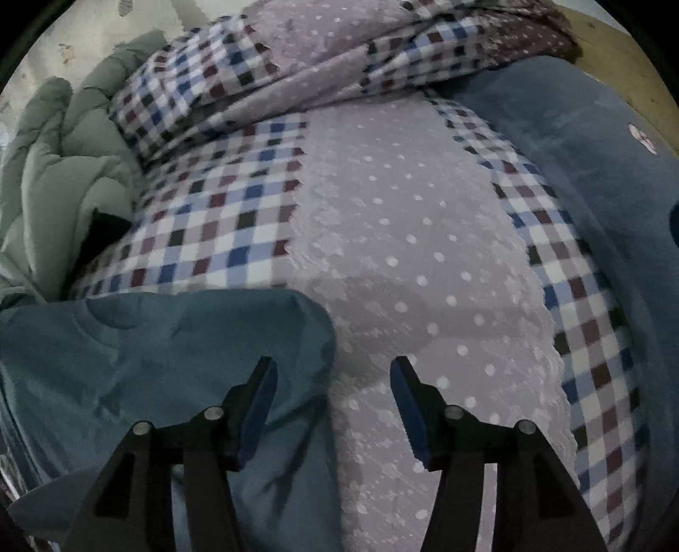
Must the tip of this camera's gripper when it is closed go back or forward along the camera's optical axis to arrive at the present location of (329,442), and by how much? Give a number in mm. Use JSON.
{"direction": "forward", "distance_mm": 34}

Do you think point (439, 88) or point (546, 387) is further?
point (439, 88)

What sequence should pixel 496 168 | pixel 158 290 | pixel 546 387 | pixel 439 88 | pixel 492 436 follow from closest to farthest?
pixel 492 436
pixel 546 387
pixel 158 290
pixel 496 168
pixel 439 88

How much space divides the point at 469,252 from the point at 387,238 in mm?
83

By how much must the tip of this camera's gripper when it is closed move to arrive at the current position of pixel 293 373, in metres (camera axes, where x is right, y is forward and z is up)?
(-0.029, 0.043, -0.017)

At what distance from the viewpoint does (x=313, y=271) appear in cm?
22.4

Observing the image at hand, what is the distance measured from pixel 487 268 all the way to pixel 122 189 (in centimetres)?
48.8

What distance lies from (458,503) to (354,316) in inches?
6.61

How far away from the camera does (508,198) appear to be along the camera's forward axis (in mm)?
254

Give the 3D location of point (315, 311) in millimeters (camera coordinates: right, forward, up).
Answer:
(-13, 181, -11)

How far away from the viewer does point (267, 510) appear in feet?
0.45

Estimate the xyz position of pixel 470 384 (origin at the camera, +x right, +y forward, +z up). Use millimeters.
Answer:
(105, 175, -69)

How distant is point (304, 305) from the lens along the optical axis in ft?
0.60

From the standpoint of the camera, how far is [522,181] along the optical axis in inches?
10.41

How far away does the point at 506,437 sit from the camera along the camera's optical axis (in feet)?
0.20

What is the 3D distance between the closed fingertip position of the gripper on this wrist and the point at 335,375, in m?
0.06

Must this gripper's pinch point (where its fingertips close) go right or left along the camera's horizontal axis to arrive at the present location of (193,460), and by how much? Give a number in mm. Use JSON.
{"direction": "left", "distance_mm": 39}

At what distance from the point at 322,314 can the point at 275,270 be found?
0.07m

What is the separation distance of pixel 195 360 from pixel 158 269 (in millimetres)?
146

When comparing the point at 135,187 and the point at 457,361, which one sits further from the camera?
the point at 135,187

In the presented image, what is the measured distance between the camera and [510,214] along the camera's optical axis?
0.24 metres

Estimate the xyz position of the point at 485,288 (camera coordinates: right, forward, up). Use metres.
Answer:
(0.135, 0.208, 0.006)

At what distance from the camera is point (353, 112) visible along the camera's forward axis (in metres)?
0.38

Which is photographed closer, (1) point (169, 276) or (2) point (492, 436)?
(2) point (492, 436)

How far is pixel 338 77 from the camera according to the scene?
321 mm

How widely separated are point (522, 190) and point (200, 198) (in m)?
0.42

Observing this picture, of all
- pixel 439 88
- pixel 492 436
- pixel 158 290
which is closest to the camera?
pixel 492 436
